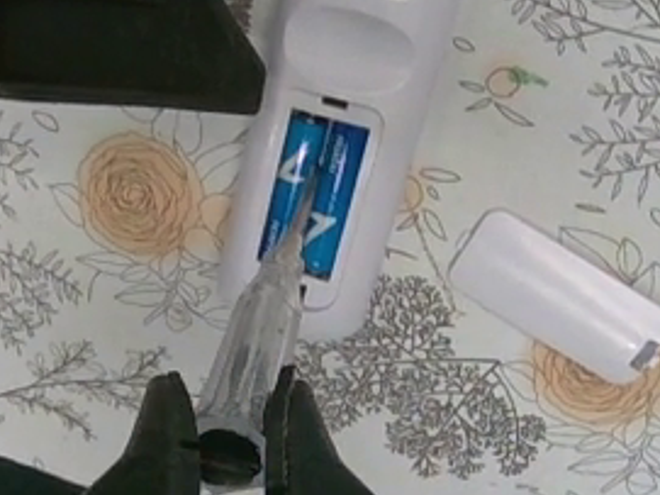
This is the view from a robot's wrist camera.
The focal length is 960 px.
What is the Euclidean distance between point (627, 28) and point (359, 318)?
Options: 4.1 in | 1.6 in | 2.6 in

4.1 in

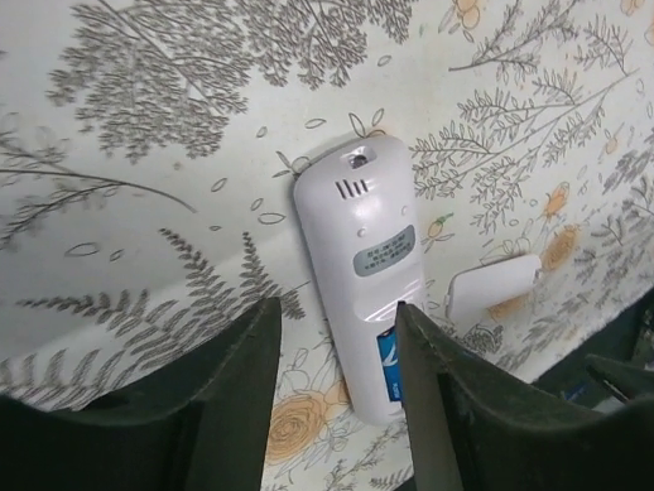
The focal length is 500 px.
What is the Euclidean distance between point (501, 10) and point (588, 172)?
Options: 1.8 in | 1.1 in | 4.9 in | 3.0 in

4.9 in

